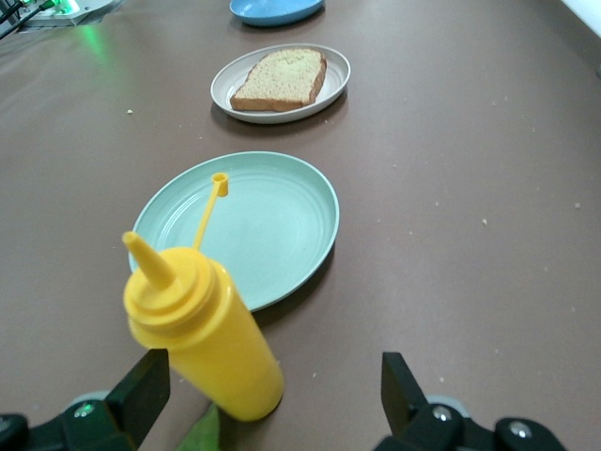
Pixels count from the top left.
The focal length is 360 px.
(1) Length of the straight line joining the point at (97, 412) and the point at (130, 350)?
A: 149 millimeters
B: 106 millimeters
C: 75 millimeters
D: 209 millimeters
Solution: D
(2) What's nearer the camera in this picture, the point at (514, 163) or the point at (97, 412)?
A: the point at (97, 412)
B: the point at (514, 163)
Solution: A
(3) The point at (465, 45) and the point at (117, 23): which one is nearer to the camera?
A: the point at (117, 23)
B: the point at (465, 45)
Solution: B
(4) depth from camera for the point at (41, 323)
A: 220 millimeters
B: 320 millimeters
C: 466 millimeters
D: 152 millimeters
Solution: B
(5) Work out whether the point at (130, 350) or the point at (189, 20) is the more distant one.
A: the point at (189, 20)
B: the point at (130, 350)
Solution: A
